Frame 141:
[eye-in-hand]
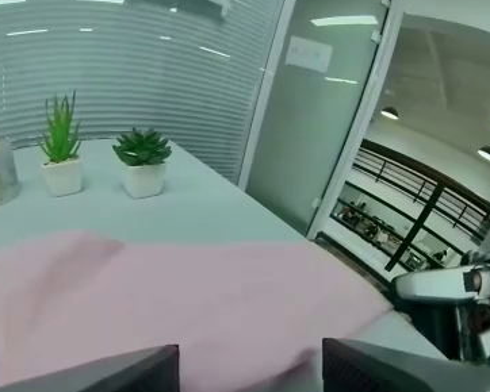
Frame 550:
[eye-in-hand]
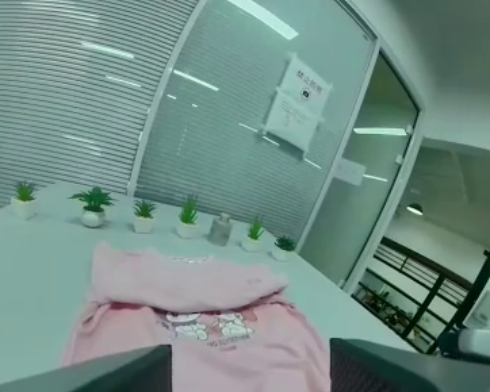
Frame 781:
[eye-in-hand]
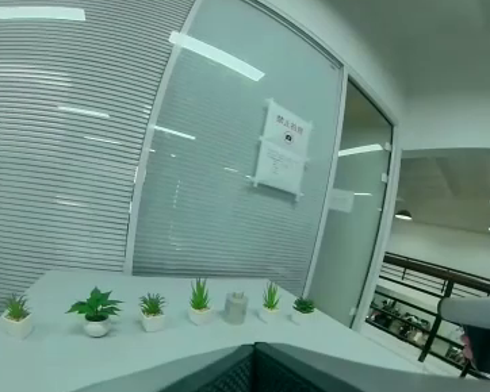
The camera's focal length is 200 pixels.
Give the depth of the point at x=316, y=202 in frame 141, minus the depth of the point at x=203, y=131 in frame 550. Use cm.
74.0
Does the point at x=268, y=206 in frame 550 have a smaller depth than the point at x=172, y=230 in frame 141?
no
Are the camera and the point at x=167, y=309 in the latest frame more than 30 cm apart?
yes
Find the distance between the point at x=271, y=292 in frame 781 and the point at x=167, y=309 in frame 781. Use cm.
32.4
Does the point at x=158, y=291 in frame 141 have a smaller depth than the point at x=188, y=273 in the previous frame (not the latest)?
yes
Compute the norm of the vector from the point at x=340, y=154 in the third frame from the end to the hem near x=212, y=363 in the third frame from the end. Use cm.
177.1
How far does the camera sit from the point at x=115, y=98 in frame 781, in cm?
77.6
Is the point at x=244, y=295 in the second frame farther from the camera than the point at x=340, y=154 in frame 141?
no
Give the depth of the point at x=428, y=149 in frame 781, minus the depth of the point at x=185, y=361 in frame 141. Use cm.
162.0
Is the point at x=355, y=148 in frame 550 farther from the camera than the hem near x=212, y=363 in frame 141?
yes
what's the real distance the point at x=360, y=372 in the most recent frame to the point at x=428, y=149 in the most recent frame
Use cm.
253.1
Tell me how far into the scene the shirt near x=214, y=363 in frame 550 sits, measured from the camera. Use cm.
19.0
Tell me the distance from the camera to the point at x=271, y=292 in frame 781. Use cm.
57.6
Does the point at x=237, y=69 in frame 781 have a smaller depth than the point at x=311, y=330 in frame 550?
no
